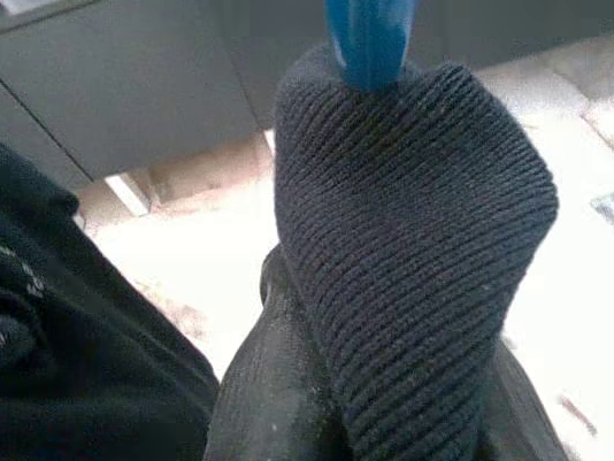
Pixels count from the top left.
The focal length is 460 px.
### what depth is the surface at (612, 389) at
0.675 meters

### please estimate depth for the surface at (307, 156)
0.068 meters

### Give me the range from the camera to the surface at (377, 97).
0.065 meters

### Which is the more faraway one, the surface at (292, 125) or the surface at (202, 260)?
the surface at (202, 260)

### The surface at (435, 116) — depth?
0.064 meters

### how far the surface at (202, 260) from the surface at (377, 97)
1.012 meters

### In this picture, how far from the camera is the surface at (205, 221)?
1.109 meters

